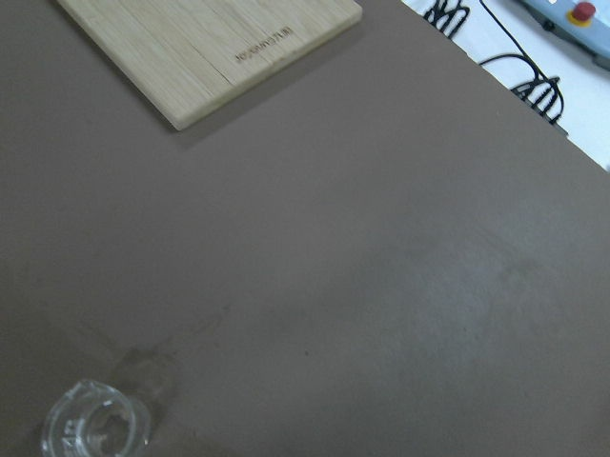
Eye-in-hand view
Of pixel (566, 89) and pixel (437, 105), the one sitting further away is pixel (566, 89).
Pixel (367, 247) sits 37.7 centimetres from the camera.
Pixel (87, 425) has a depth from the camera of 30.0 centimetres.
The depth of pixel (201, 142) is 39.9 centimetres.
For pixel (164, 327) versus pixel (338, 93), the deeper object is pixel (338, 93).
Taking depth into account, pixel (164, 327) and pixel (87, 425) are 8.0 centimetres apart.
